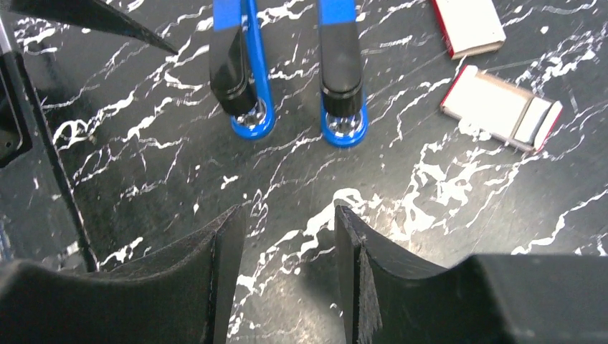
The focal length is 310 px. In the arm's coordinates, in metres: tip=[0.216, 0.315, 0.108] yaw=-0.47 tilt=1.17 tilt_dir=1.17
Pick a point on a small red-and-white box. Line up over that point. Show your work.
Small red-and-white box: at (499, 107)
Going straight down, the gripper lands at: (313, 232)
Error right in the picture ≈ 0.144 m
Error up in the picture ≈ 0.088 m
Picture right, in the arm's axes = (cos(yaw), sin(yaw)) = (cos(-0.47), sin(-0.47)) = (0.892, -0.453)
Picture up, in the arm's axes = (-sin(yaw), cos(yaw)) = (0.453, 0.892)
Move = error right × picture right + error up × picture up = 0.144 × (0.892, -0.453) + 0.088 × (0.453, 0.892) = (0.168, 0.013) m
New position = tip + move = (0.216, 0.315) + (0.168, 0.013) = (0.384, 0.328) m
Distance to move = √(0.168² + 0.013²) = 0.169 m
Lined up to begin with (within 0.02 m)? 0.169 ≥ 0.02, so no
